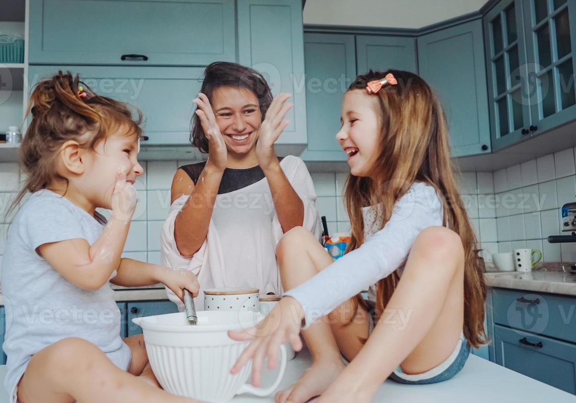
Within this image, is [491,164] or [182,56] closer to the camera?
[182,56]

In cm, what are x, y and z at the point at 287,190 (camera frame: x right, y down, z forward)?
(0, -3, 126)

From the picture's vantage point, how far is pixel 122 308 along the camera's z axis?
75.5 inches

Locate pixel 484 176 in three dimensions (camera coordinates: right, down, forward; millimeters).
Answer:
(1128, -142, 2928)

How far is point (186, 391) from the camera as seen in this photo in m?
0.58

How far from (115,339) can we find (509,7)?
89.3 inches

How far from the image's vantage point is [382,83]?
997 mm

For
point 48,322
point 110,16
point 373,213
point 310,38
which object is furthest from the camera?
point 310,38

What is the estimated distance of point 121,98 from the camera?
214 centimetres

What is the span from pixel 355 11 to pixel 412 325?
8.82 ft

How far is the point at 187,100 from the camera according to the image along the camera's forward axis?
7.13ft

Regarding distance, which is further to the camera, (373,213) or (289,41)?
(289,41)

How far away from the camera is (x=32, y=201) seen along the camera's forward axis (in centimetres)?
76

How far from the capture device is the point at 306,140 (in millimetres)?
2204

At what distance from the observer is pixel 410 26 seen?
3.00m

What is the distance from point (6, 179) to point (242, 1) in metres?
1.35

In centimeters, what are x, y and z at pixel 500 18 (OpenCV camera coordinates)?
(99, -85, 240)

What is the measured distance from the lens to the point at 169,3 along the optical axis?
2192mm

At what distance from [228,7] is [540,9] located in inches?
51.0

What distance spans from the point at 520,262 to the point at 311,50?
141 centimetres

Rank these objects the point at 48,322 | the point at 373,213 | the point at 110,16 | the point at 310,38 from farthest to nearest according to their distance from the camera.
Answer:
1. the point at 310,38
2. the point at 110,16
3. the point at 373,213
4. the point at 48,322

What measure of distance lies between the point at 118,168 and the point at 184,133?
1376mm

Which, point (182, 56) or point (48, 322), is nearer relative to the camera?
point (48, 322)
